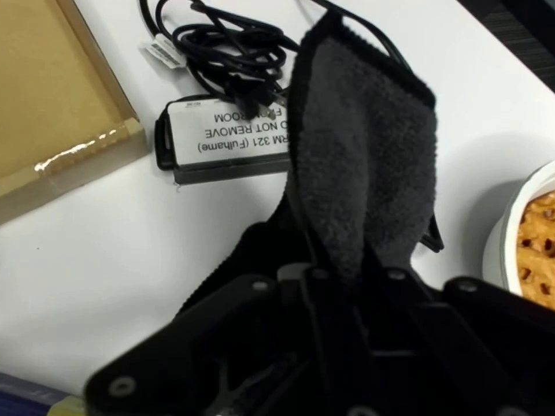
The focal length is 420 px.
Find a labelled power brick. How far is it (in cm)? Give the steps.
Position in the image: (216, 146)
Edge pixels: (218, 99), (224, 179)
Span in the image = √((224 - 218)² + (179 - 99)²) = 80 px
Physical span ≈ 5.2 cm
Distance = focal length × physical span / span in the image = 420 × 5.2 / 80 = 27.3 cm
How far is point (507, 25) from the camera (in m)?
1.365
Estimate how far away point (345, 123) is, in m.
0.136
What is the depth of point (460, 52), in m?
0.348
